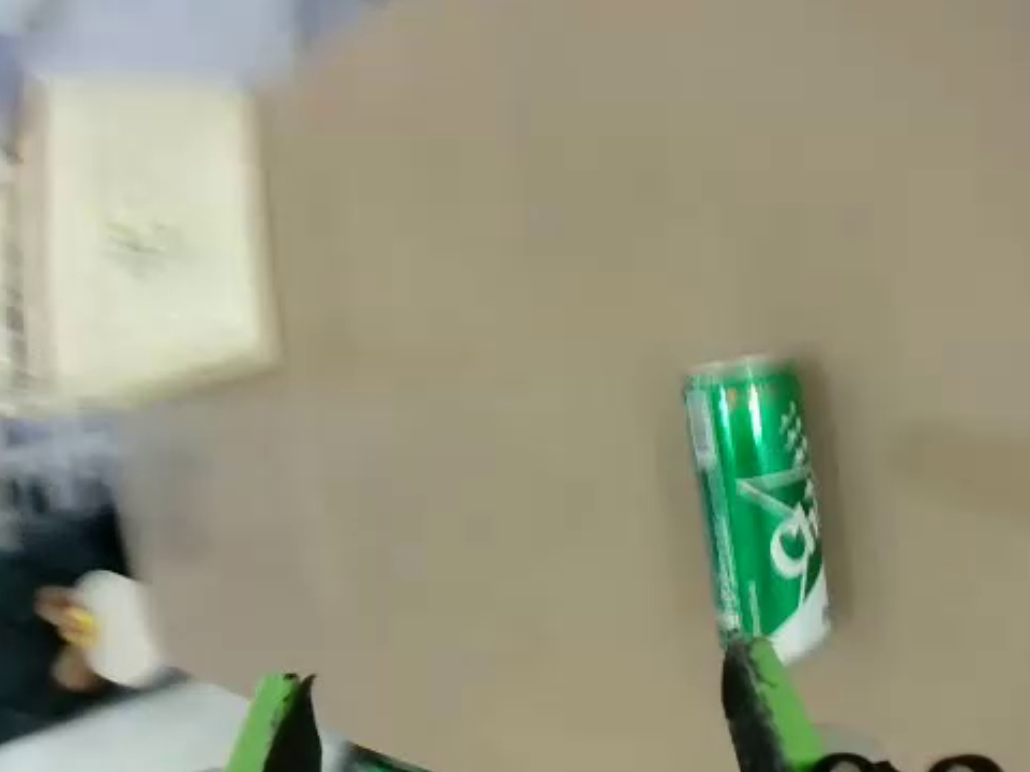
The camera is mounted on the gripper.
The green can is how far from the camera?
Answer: 0.311 meters.
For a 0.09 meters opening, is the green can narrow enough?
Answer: Yes.
